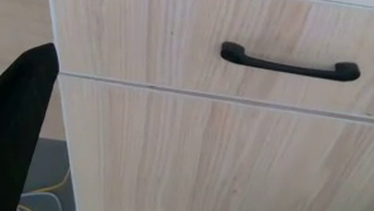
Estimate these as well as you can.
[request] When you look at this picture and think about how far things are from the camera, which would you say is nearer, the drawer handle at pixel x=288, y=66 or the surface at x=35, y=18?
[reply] The drawer handle at pixel x=288, y=66
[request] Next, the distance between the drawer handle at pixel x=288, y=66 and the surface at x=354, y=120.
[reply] 11.9 centimetres
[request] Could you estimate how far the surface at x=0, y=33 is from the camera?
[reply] 111.1 centimetres
